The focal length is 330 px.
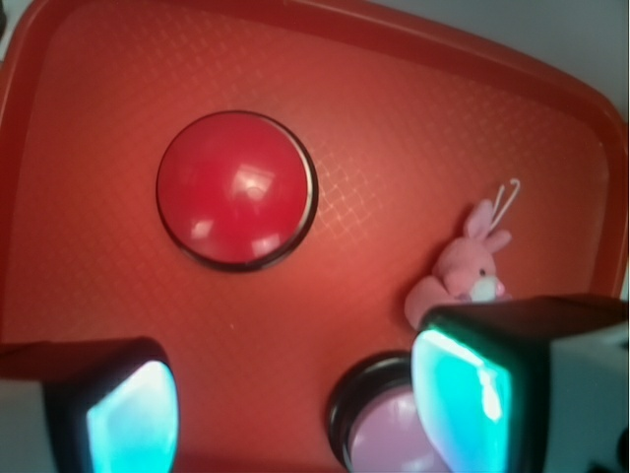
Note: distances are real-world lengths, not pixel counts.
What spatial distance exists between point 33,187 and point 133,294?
0.08 m

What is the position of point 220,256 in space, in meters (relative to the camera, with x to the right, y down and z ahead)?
(-0.038, 0.008, 0.159)

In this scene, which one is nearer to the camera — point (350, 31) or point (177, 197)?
point (177, 197)

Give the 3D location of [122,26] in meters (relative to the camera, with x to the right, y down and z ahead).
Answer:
(-0.102, -0.124, 0.175)

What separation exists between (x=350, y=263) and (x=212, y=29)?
6.25 inches

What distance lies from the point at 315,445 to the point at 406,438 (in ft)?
0.20

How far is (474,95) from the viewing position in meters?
0.20

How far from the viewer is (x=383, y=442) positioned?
0.561 ft

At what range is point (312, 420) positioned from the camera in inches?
7.79

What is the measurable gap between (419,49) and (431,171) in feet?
0.24

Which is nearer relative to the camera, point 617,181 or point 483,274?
point 483,274

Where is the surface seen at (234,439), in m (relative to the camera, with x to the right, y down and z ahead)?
(-0.039, 0.121, 0.193)

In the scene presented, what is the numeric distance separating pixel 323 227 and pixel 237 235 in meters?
0.06

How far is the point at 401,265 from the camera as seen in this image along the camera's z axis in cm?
19.9

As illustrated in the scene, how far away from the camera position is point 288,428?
0.20 m

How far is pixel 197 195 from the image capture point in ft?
0.50

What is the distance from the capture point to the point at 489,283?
0.540 feet

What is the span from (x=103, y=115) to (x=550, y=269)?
0.30 metres

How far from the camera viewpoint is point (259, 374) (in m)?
0.19

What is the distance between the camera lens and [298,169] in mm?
160
